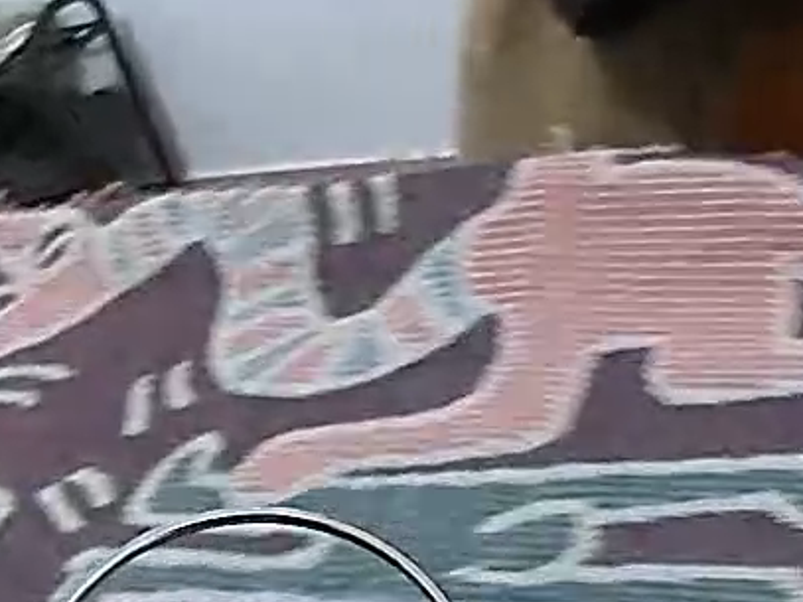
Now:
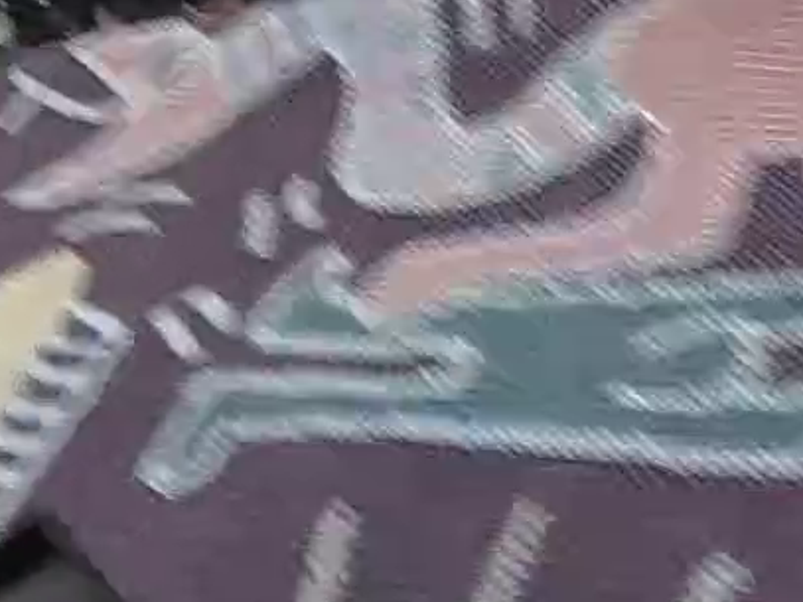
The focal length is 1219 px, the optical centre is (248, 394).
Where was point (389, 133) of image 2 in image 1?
[261, 322]
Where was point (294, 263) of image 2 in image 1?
[169, 444]
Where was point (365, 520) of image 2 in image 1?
out of view
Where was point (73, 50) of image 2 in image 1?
out of view
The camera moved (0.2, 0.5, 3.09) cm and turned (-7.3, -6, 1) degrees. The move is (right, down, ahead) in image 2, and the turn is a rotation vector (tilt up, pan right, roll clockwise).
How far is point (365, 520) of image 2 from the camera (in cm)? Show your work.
Match in image 1: out of view, so can't triangulate
Depth ≈ 29.4 cm
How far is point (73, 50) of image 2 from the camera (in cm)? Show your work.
Match in image 1: out of view, so can't triangulate
Depth ≈ 53.0 cm
